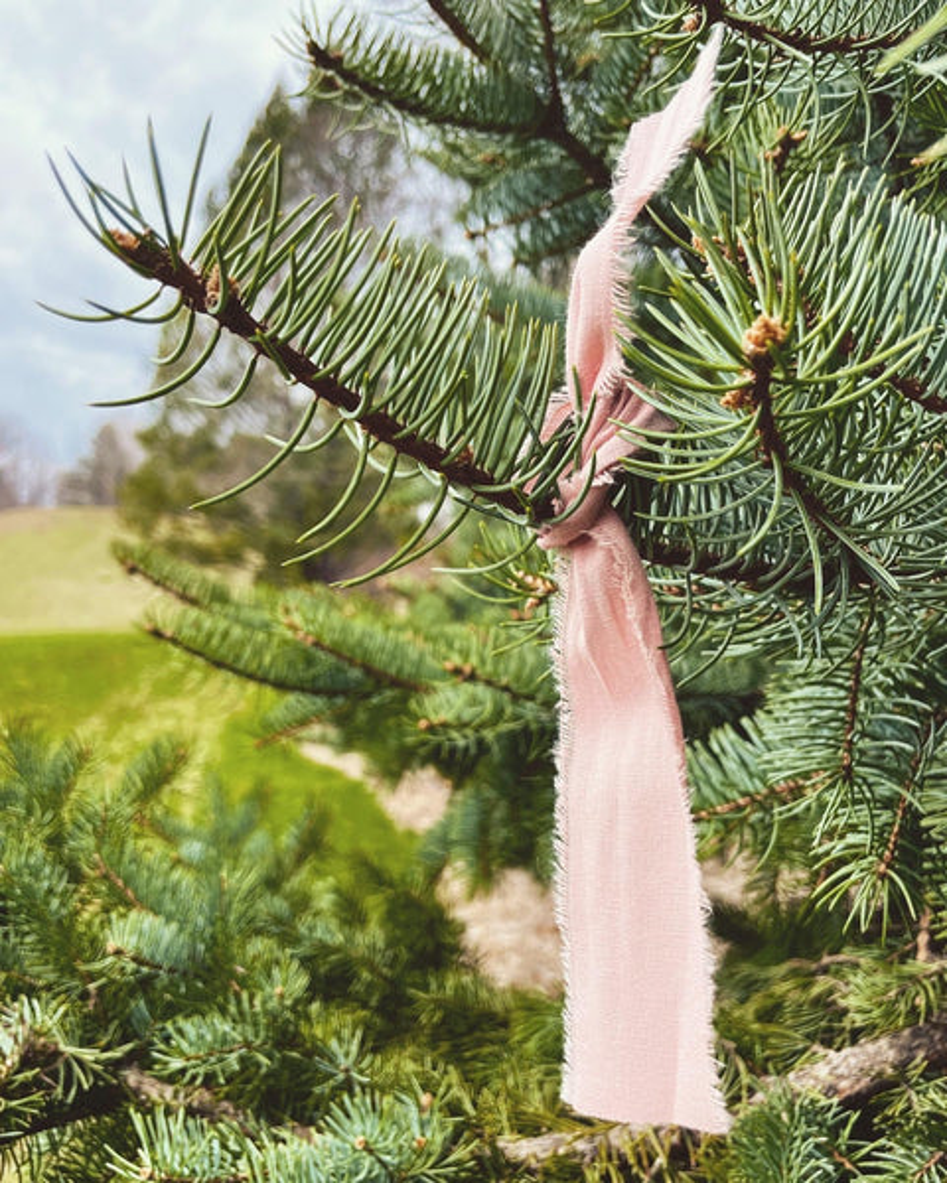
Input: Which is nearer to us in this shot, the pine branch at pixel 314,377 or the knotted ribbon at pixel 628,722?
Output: pine branch
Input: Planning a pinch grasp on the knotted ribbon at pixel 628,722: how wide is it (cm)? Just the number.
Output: 3.1
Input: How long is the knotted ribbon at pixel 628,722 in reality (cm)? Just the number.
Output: 30.0
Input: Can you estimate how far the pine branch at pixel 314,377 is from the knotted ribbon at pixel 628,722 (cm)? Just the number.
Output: 13.9
